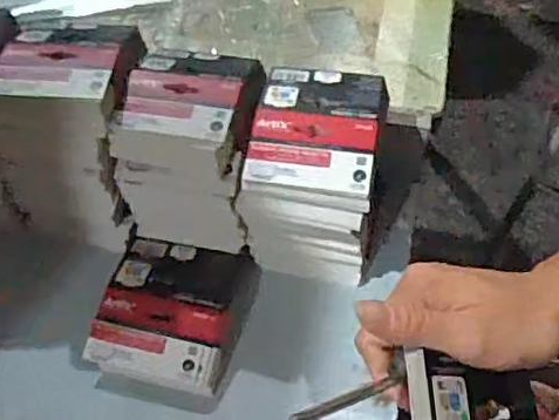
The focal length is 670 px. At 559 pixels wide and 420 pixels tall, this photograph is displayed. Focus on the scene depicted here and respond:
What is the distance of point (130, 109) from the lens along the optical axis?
0.553 m

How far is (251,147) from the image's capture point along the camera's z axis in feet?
1.758

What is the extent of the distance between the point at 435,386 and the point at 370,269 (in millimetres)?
319

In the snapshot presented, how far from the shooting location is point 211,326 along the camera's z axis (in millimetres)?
566

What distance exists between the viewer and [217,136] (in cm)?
54.1

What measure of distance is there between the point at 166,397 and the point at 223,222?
15.5 centimetres

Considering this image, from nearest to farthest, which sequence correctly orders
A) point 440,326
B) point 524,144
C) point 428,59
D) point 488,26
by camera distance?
point 440,326 → point 428,59 → point 524,144 → point 488,26

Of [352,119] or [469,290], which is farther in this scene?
[352,119]

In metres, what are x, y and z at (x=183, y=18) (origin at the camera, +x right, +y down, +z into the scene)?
(-0.105, -0.209, 0.729)

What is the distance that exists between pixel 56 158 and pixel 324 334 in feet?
0.907

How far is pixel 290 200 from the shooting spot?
0.544m

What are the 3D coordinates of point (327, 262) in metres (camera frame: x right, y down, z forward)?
(0.043, 0.047, 0.603)

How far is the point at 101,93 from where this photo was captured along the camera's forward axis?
53.7cm

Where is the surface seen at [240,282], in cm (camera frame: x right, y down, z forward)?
(-3.4, 6.4, 59.4)

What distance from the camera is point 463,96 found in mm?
1583

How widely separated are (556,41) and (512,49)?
0.104 metres

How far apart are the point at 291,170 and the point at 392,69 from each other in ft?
0.724

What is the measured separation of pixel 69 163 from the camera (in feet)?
1.885

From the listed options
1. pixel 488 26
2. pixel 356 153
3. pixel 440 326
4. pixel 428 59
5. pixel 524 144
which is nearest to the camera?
pixel 440 326

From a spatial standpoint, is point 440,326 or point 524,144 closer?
point 440,326

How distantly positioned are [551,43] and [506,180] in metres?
0.430

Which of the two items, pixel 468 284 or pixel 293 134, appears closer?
pixel 468 284

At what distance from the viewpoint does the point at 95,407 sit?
0.552 m
